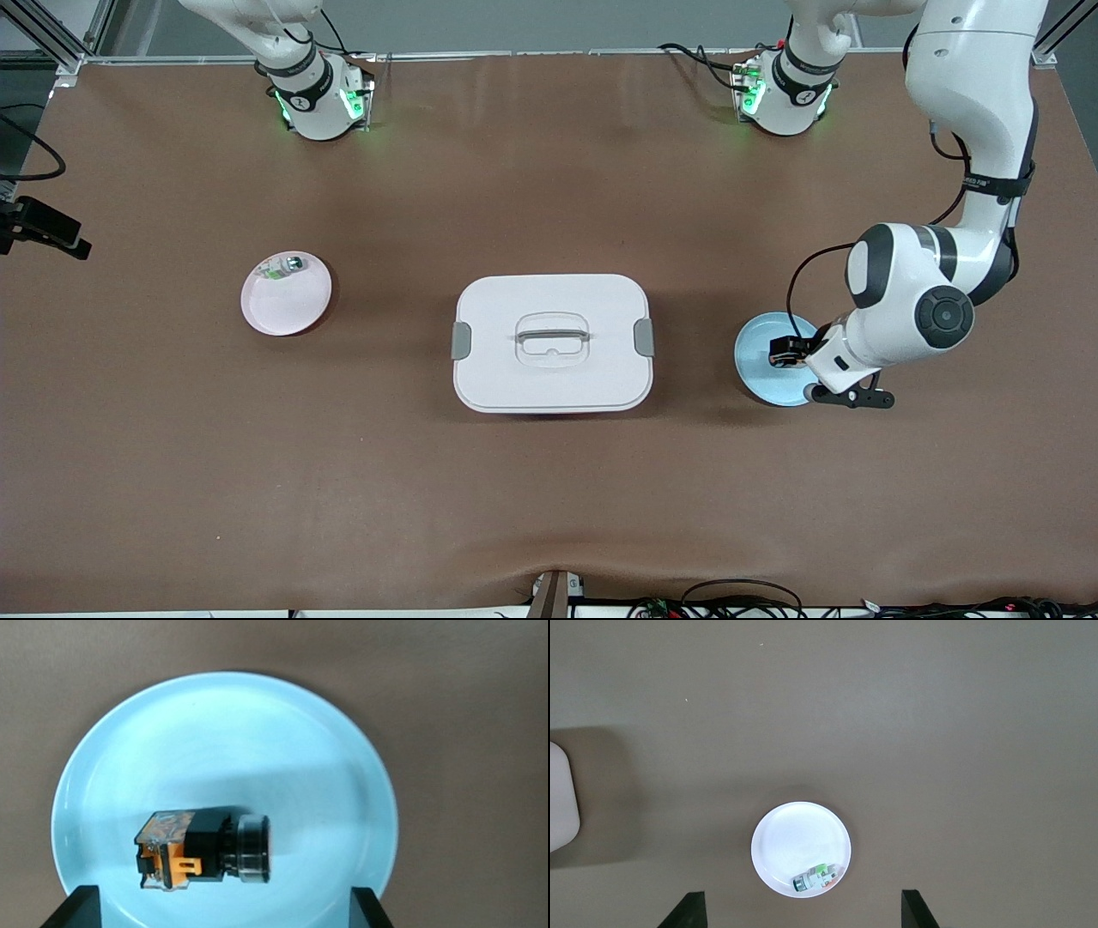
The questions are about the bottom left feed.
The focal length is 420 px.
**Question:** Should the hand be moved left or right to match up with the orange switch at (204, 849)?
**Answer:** Left.

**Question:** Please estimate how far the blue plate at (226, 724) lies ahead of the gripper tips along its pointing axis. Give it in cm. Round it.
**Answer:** 7 centimeters.

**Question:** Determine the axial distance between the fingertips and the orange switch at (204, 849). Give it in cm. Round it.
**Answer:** 4 centimeters.

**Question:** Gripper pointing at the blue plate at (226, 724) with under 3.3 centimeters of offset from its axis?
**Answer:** No.

